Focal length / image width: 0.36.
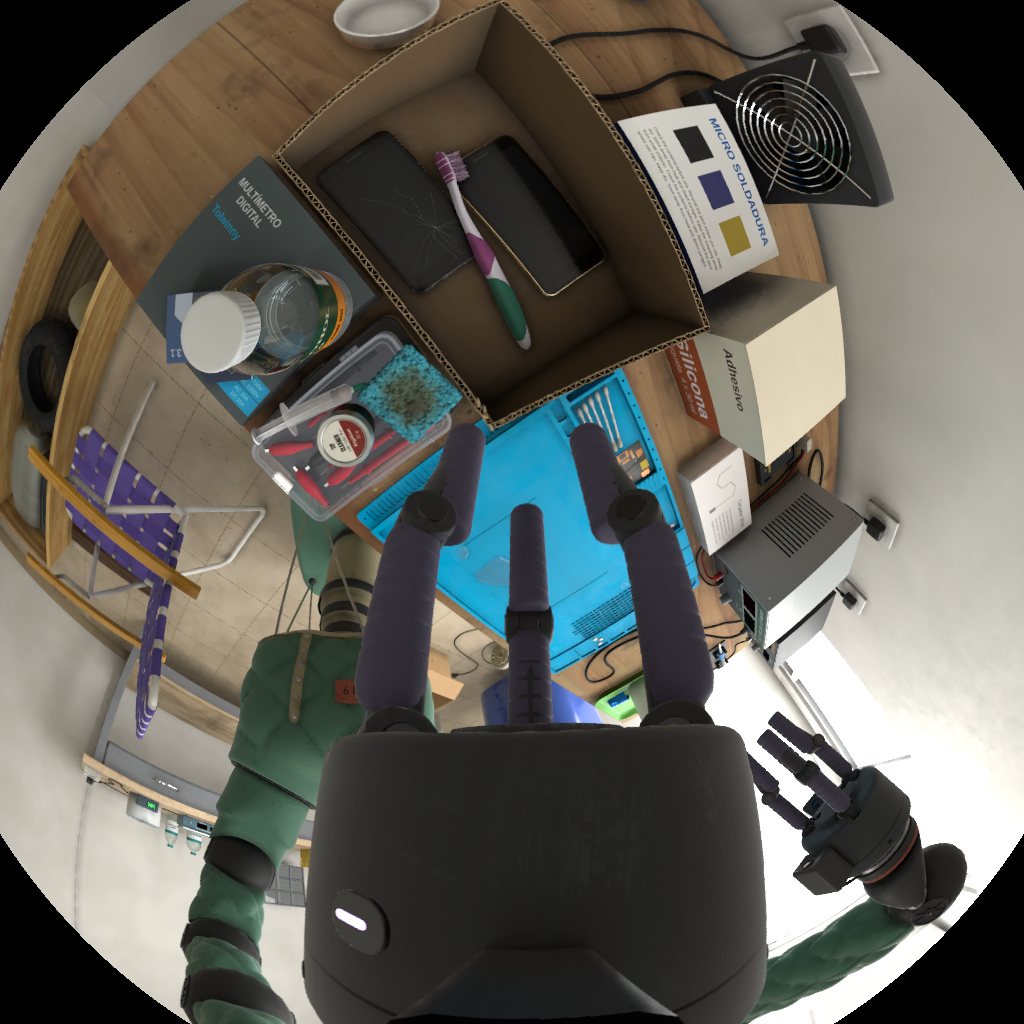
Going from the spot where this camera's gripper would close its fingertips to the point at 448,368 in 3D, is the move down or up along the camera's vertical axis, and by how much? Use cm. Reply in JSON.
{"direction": "up", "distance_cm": 9.7}

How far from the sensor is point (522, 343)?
284mm

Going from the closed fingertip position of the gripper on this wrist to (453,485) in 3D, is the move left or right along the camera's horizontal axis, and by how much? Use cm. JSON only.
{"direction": "left", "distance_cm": 2.2}

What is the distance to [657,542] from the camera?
7.7cm

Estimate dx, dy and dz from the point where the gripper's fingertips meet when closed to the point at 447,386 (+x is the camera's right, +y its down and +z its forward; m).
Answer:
(-0.053, -0.082, 0.124)

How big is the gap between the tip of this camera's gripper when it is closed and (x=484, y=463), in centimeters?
22.7

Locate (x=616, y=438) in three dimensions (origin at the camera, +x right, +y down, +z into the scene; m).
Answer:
(0.110, -0.078, 0.369)

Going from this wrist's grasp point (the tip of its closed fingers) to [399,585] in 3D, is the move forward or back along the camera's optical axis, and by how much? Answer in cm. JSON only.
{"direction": "back", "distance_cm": 5.9}

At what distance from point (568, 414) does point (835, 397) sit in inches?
11.03

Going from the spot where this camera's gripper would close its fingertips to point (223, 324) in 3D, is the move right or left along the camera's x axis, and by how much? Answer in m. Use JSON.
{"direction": "left", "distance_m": 0.103}

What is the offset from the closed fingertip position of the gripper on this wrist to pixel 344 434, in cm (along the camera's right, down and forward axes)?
(-12.3, -4.4, 10.3)

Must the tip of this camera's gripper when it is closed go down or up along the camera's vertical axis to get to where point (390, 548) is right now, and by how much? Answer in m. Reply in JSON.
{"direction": "down", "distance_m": 0.018}

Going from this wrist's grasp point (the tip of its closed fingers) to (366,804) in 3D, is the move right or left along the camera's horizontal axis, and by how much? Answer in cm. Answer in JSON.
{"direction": "left", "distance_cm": 2.3}

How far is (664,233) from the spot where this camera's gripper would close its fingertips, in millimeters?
201

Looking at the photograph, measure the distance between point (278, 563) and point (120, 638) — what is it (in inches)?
61.39

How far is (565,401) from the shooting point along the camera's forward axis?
1.068 feet

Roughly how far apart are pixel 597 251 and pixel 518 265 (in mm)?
70

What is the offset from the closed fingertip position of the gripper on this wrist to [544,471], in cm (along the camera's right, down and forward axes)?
(2.8, -3.2, 24.2)

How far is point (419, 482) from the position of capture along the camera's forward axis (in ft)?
1.134

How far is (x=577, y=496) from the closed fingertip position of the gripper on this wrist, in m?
0.278
